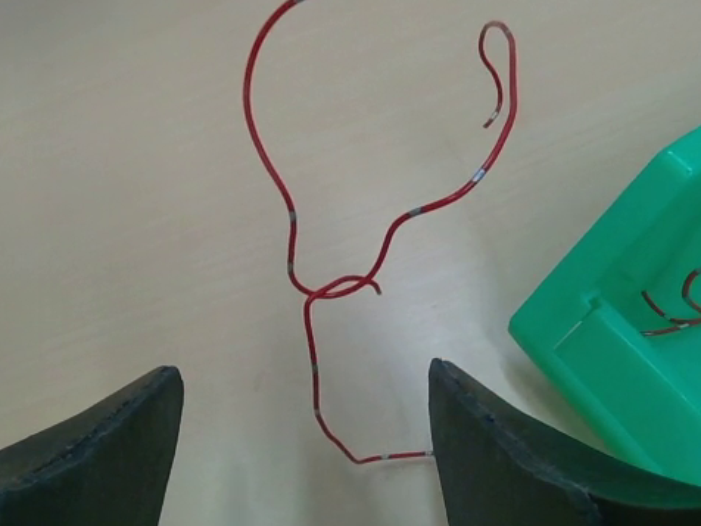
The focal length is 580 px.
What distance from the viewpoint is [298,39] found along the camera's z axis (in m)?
0.297

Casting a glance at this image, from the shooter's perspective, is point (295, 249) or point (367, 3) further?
point (367, 3)

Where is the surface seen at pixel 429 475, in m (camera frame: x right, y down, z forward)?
(0.026, 0.070, 0.188)

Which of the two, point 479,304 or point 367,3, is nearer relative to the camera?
point 479,304

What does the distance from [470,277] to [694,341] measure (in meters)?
0.075

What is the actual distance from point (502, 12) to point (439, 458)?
223 mm

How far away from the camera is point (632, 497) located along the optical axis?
0.065 m

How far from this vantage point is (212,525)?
7.52 inches

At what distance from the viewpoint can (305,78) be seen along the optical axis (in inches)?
11.13

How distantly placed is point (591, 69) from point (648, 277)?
11.3 centimetres

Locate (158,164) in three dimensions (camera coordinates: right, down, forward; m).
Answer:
(-0.091, -0.046, 0.273)

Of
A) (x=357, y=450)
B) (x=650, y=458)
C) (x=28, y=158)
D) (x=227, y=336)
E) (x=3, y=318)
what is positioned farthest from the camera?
(x=28, y=158)

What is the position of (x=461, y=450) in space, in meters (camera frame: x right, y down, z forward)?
(0.022, 0.037, 0.115)

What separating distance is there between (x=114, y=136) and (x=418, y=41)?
0.155 meters

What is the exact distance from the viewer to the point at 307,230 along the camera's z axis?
0.241 m

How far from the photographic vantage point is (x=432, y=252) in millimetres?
227

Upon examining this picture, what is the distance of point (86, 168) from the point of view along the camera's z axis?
280 millimetres

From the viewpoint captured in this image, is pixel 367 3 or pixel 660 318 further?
pixel 367 3

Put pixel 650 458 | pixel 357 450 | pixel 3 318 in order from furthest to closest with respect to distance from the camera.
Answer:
pixel 3 318
pixel 357 450
pixel 650 458

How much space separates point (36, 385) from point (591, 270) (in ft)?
0.689

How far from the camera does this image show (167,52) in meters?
0.310

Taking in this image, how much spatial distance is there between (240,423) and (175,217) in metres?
0.100

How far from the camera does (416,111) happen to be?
0.859ft
